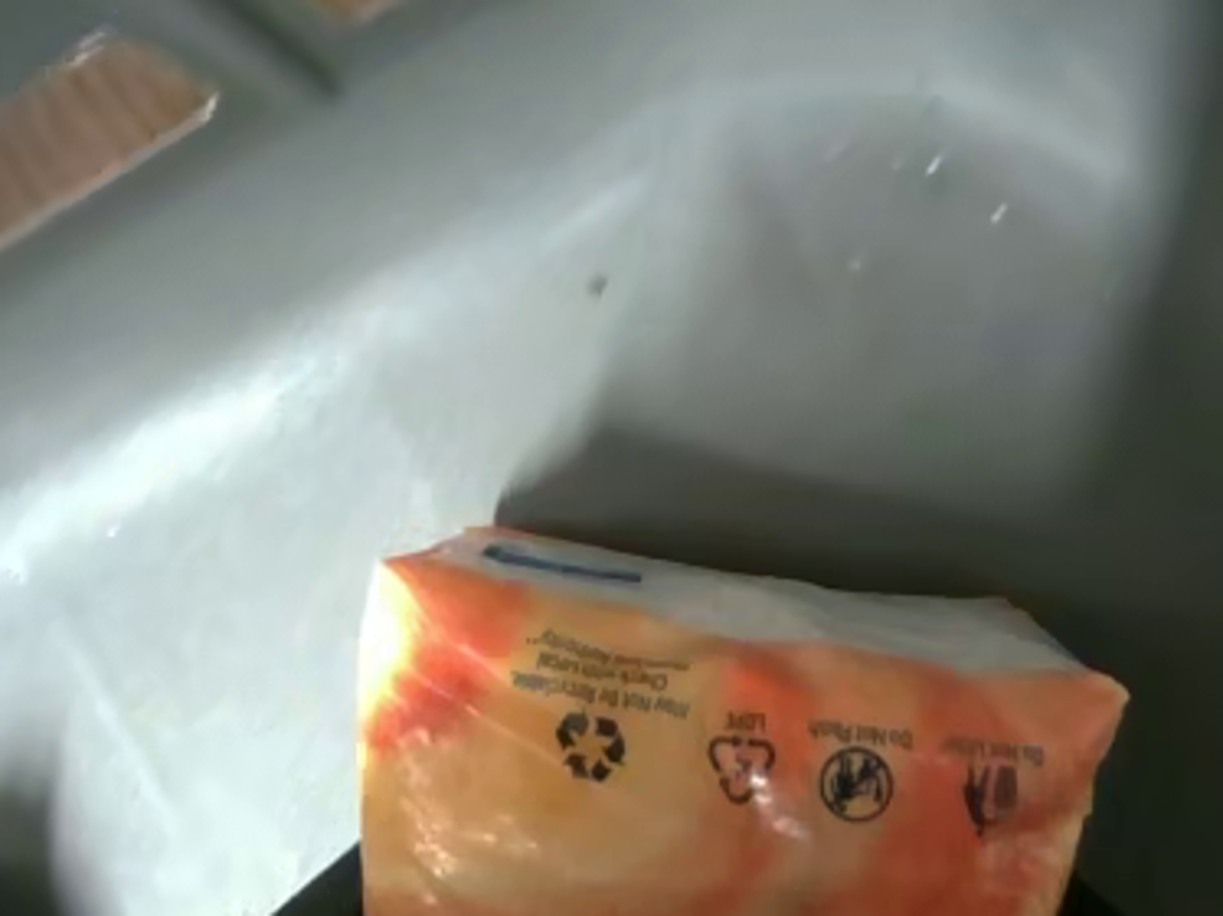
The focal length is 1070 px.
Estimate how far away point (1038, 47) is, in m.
0.089
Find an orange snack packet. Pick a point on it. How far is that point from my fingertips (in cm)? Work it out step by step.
Where the fingertips would meet: at (693, 872), depth ≈ 9.5 cm
Orange snack packet: at (727, 776), depth ≈ 6.2 cm
Ahead = object depth − fingertip depth = 6.2 − 9.5 = -3.3 cm
Right of the fingertips ≈ 0.2 cm
Down from the fingertips ≈ -1.7 cm
Straight-line distance = √(ahead² + right² + down²) = √((-3.3)² + 0.2² + (-1.7)²) = 3.7 cm
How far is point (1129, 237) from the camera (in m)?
0.090
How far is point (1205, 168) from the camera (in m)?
0.089
